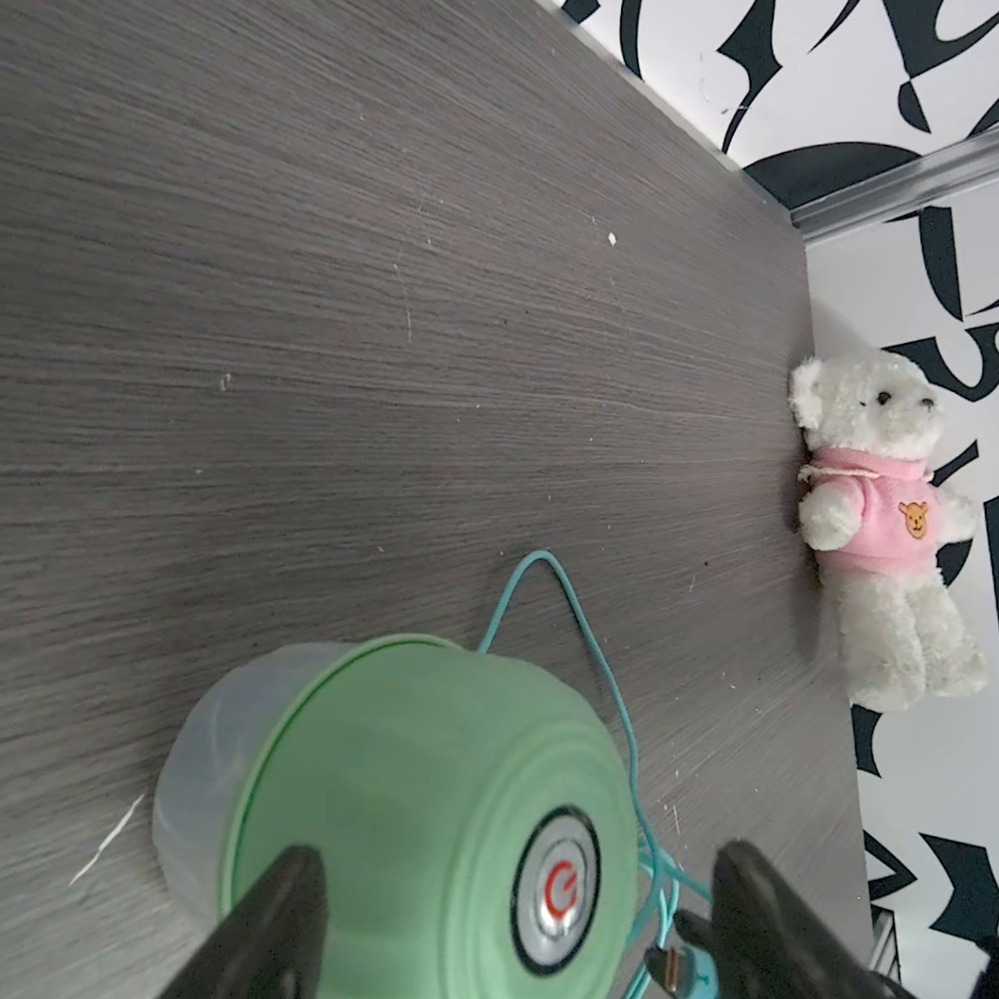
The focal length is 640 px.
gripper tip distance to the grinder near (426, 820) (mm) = 23
